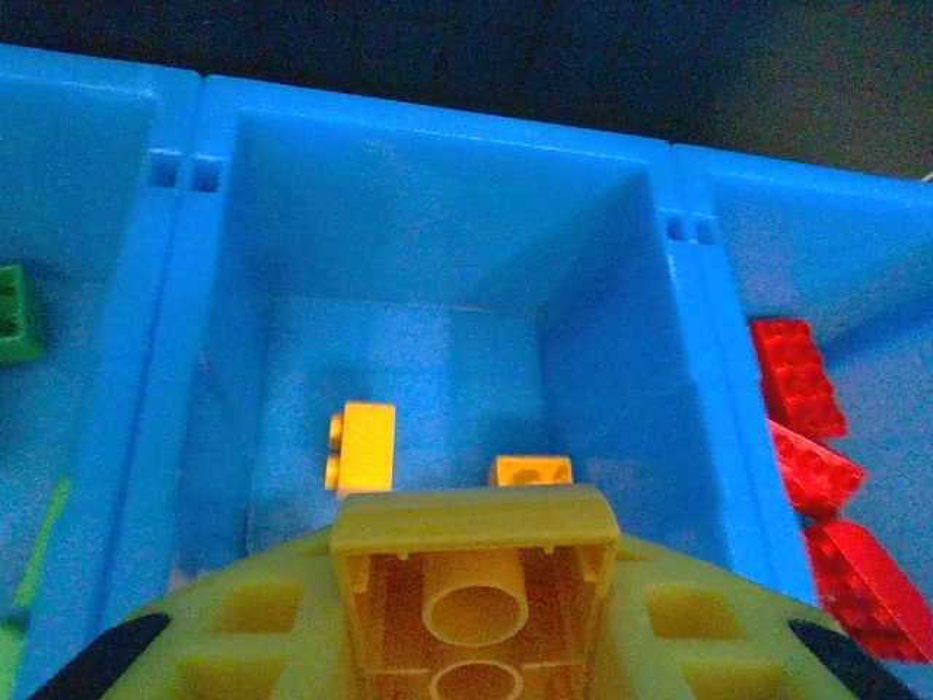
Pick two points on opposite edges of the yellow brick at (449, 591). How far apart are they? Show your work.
Physical span ≈ 3.1 cm
Edge pixels: (340, 591), (607, 591)
Apparent span = 607 - 340 = 267 px
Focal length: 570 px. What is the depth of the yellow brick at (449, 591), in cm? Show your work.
Distance = focal length · physical span / apparent span = 570 · 3.1 / 267 = 6.6 cm
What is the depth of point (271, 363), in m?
0.243
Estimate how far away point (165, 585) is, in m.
0.112
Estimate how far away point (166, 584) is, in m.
0.112
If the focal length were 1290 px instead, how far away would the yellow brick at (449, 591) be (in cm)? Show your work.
Distance = focal length · physical span / apparent span = 1290 · 3.1 / 267 = 15.0 cm
